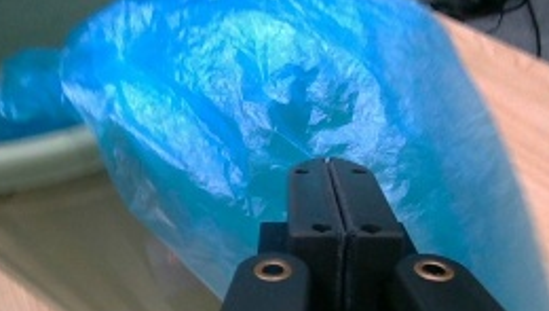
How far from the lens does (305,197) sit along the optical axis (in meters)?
0.091

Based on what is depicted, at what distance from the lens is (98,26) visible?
0.554 ft

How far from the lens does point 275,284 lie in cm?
6.7

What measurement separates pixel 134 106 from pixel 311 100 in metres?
0.053

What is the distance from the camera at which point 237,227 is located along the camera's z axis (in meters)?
0.122

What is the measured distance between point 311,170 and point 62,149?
6.5 centimetres

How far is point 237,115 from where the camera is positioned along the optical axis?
14.1cm

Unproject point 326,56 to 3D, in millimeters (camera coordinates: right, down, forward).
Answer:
(17, -32, 151)

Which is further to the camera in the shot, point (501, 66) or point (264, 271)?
point (501, 66)

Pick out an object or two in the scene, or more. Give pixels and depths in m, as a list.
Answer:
- blue bag (277, 60): 0.152 m

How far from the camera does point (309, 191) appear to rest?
0.094 m

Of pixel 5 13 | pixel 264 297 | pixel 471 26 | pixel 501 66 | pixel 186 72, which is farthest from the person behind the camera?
pixel 471 26

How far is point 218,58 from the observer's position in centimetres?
15.3

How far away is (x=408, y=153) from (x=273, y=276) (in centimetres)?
7.9

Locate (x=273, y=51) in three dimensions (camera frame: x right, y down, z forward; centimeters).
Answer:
(0.0, -3.4, 15.4)

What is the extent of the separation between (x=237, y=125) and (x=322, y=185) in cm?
4.9

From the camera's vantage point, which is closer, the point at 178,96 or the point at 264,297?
the point at 264,297

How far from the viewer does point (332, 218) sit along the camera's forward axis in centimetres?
8.3
